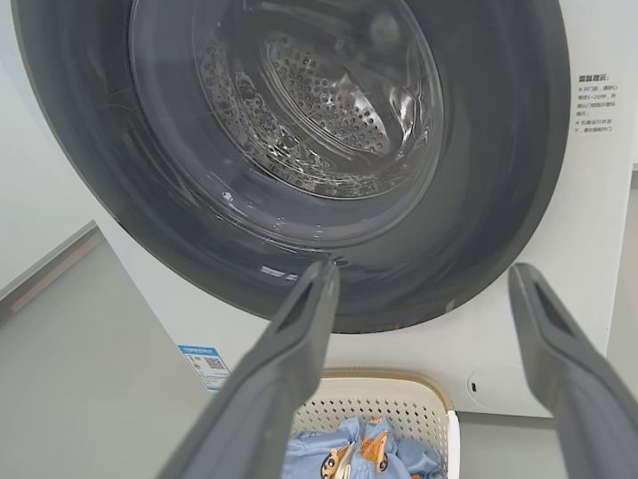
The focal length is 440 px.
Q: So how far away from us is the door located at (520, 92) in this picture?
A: I'd say 275 millimeters.
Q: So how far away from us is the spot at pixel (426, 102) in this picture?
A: I'd say 335 millimeters.
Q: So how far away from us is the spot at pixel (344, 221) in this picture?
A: I'd say 454 millimeters.
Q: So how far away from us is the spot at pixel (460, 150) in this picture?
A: I'd say 329 millimeters.
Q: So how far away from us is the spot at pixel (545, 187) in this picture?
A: I'd say 304 millimeters.
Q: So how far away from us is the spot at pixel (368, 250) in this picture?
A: I'd say 438 millimeters.
